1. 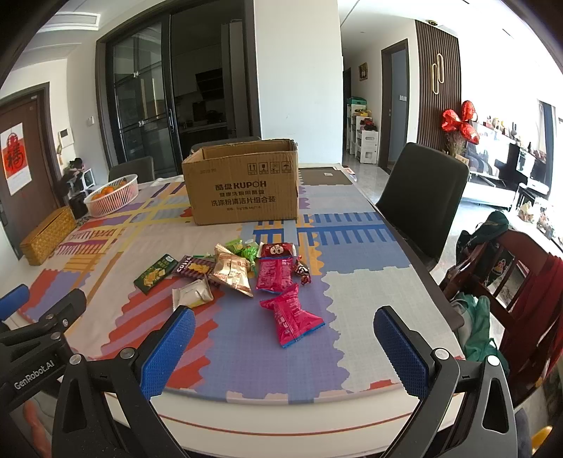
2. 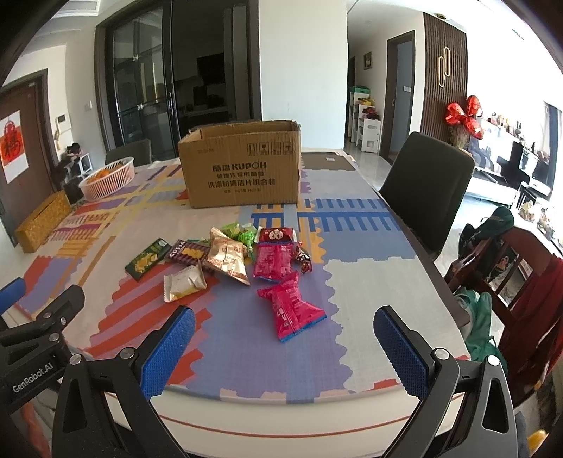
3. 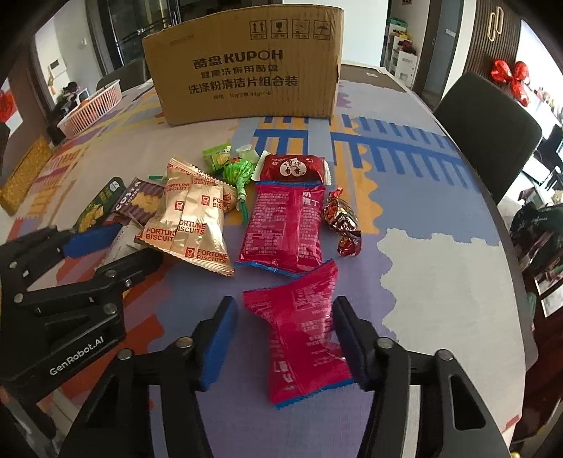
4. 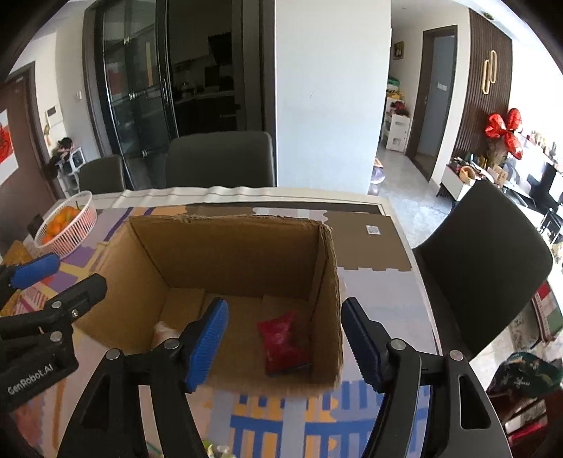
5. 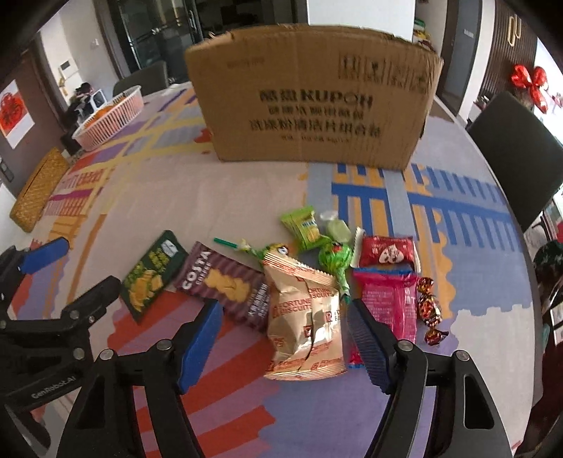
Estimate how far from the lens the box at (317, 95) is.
15.9cm

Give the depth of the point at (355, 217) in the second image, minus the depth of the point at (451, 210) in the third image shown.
23.1cm

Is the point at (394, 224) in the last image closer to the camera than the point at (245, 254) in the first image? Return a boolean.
True

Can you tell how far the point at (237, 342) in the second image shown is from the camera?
21.4cm

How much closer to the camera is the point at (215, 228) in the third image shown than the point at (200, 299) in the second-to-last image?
16.3cm

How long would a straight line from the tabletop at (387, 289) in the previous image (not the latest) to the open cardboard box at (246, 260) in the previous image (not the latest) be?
23.1cm

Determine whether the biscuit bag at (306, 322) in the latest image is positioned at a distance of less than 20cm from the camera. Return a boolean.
True

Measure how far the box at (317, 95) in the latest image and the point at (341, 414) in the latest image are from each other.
25.9cm

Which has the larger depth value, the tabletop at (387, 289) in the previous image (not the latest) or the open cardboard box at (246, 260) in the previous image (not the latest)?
The tabletop

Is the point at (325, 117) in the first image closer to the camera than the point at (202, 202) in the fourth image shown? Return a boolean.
False

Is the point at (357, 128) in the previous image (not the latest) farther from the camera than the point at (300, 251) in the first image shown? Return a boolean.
True

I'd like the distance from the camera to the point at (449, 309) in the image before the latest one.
50.5cm

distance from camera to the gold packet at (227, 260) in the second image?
26.4cm

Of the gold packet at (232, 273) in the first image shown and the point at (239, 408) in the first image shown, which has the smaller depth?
The point at (239, 408) in the first image shown

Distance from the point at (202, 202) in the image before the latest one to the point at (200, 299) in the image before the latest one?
28.4cm

